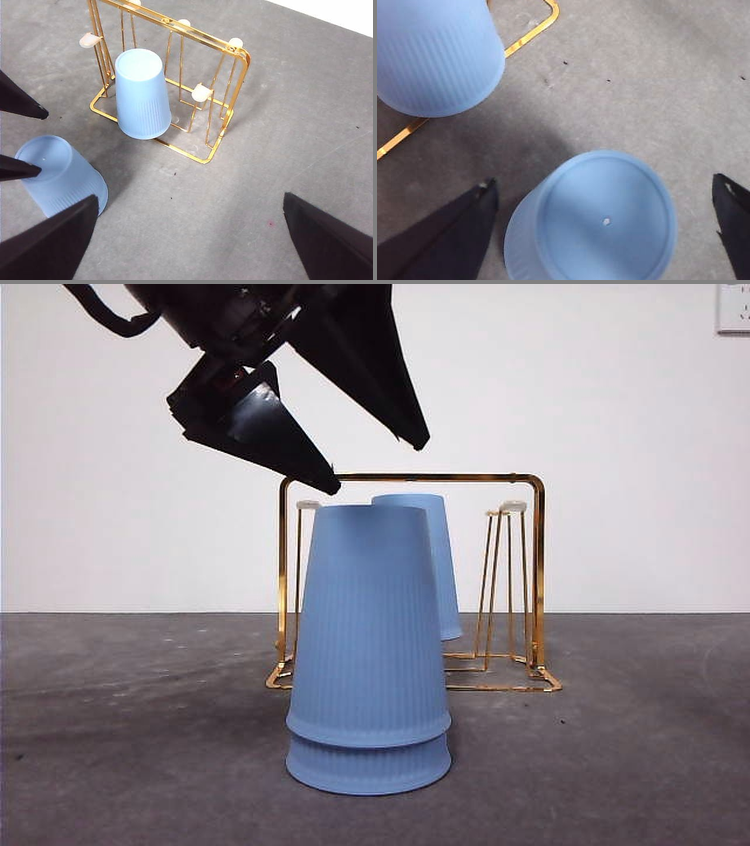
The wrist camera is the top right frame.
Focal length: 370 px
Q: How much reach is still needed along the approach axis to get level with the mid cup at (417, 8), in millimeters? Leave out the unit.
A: 60
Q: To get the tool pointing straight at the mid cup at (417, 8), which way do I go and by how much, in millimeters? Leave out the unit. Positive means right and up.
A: [-83, 51]
